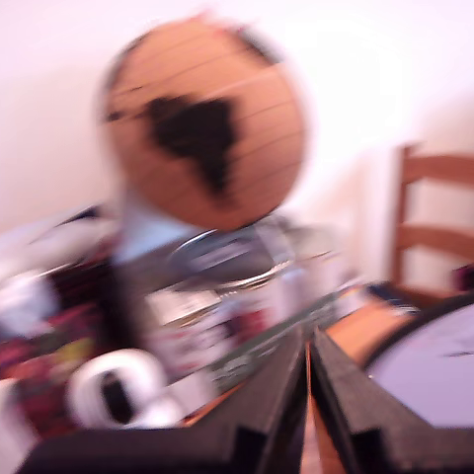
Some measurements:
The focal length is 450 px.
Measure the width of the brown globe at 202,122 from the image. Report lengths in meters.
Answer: 0.205 meters
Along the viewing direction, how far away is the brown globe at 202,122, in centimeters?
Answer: 44.9 centimeters
